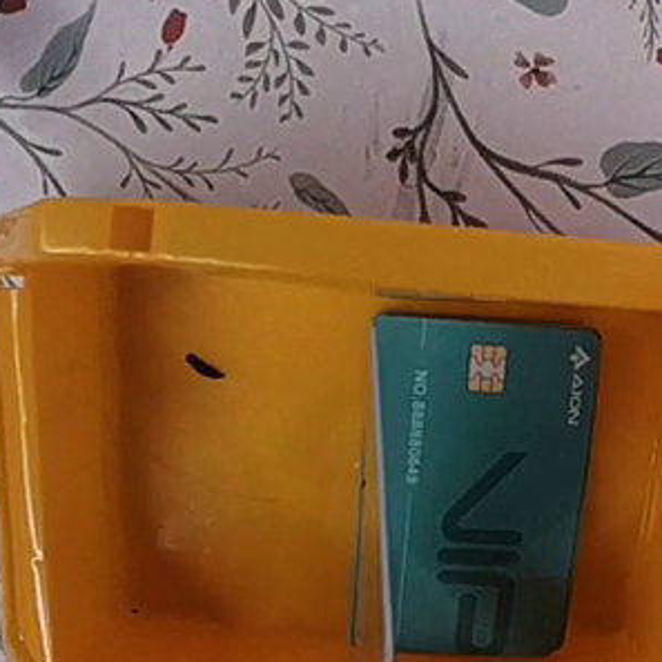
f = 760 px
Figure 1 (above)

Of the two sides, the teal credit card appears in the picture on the right.
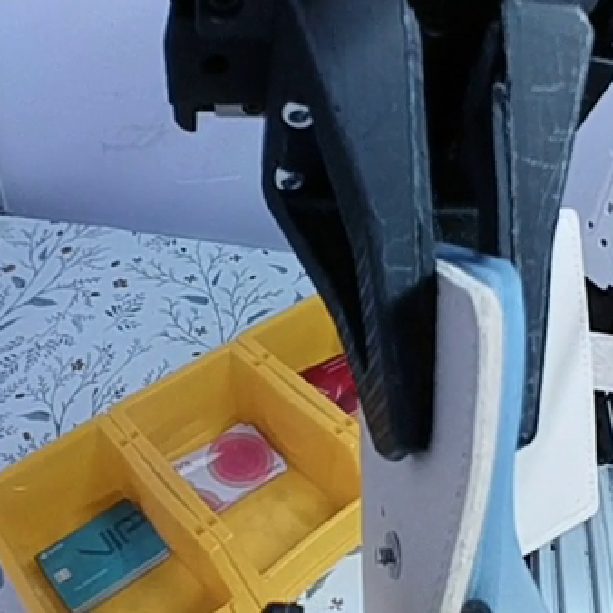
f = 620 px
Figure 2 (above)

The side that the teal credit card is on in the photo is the left.
